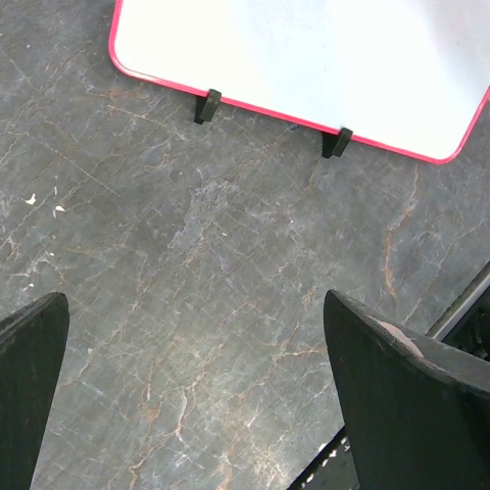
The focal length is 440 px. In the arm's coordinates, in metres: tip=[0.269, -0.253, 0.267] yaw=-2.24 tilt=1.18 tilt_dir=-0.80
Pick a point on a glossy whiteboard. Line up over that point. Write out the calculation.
Glossy whiteboard: at (378, 66)
Spot straight below the gripper: (108, 344)
Error right in the image: about 0.255 m
Error up in the image: about 0.285 m
Image right, in the arm's axes = (cos(yaw), sin(yaw)) = (cos(-2.24), sin(-2.24)) = (-0.620, -0.784)
Image up, in the arm's axes = (-sin(yaw), cos(yaw)) = (0.784, -0.620)
Move = error right * image right + error up * image up = 0.255 * (-0.620, -0.784) + 0.285 * (0.784, -0.620) = (0.065, -0.377) m
Target = tip + move = (0.269, -0.253) + (0.065, -0.377) = (0.334, -0.630) m
Length of the move = sqrt(0.065^2 + (-0.377)^2) = 0.383 m
Lined up before moving (within 0.02 m)? 0.383 >= 0.02, so no
